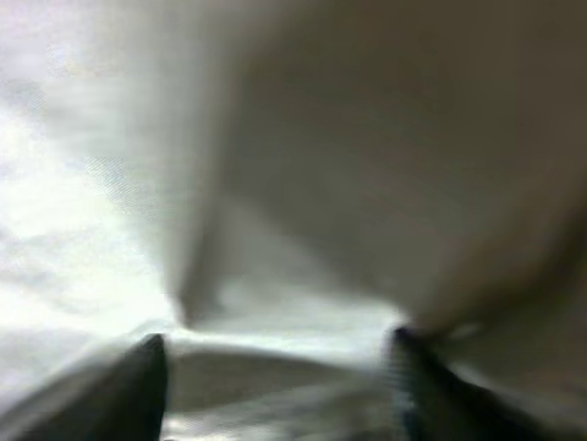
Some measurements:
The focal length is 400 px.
**If you stretched a string from the spot at pixel x=144, y=304 straight to the spot at pixel x=218, y=251, how long would it be?**
3.3 cm

**Which one is less deep in the scene, the spot at pixel x=144, y=304 or the spot at pixel x=354, y=55?**
The spot at pixel x=354, y=55

**Tell me the distance from the viewpoint to the spot at pixel x=202, y=108.**
8.5 cm

**Estimate the distance between the camera and the spot at pixel x=531, y=104.**
6.7 cm

**For the log: distance between the spot at pixel x=475, y=107 and the spot at pixel x=354, y=55?**
2.3 cm

**Work out how far the spot at pixel x=176, y=54 is from the camera's viewpoint.**
8.1 cm

**Estimate depth: the spot at pixel x=218, y=251.**
10.0 cm

